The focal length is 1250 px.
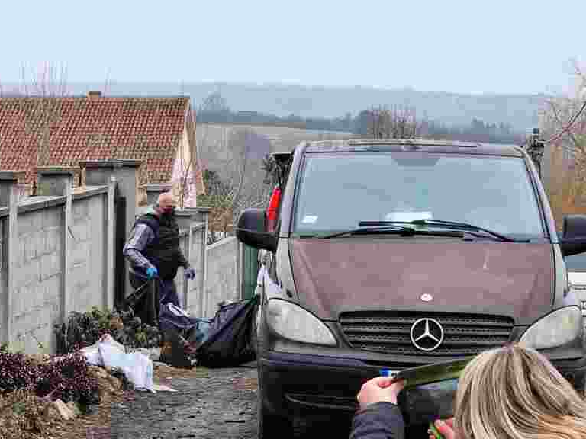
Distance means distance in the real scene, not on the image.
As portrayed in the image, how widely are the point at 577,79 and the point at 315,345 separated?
166ft

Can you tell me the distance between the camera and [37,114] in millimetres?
39067

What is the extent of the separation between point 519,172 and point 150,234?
6002mm

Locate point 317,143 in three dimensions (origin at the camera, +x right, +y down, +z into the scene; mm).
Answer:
(181, -553, 9086)

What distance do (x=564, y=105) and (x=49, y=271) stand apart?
56.0m

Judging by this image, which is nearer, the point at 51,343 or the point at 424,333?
the point at 424,333

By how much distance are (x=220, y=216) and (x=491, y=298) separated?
29607 millimetres

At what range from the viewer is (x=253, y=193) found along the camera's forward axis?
53.3 meters

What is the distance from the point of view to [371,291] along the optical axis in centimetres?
720

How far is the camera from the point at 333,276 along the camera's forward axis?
7336mm

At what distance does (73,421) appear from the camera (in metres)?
8.88

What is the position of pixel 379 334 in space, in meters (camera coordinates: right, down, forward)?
(0.49, 0.65, 7.07)

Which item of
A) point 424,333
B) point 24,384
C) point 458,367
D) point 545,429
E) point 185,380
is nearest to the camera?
point 545,429

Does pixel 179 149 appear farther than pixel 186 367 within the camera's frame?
Yes

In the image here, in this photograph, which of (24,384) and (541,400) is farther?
(24,384)

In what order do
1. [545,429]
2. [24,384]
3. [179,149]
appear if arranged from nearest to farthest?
1. [545,429]
2. [24,384]
3. [179,149]

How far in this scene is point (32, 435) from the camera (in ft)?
26.7

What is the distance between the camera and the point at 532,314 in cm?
716

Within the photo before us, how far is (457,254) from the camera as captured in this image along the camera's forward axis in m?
7.59

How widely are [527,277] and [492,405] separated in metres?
4.87

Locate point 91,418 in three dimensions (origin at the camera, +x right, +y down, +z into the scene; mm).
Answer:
(-1466, 1444, 9056)

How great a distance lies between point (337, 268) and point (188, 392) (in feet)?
10.6

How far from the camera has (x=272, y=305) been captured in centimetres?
732
